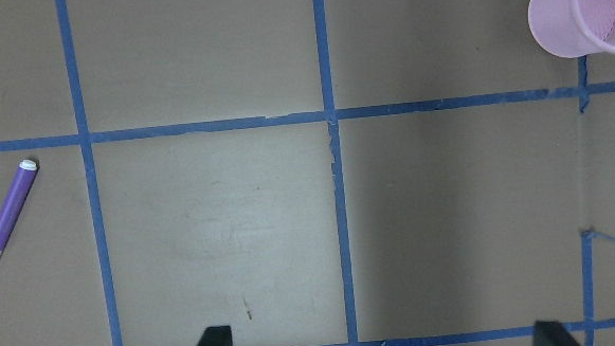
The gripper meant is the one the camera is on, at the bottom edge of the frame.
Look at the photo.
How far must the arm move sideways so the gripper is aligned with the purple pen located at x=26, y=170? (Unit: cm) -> 31.9 centimetres left
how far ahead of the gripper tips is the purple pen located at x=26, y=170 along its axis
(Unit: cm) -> about 31.4 centimetres
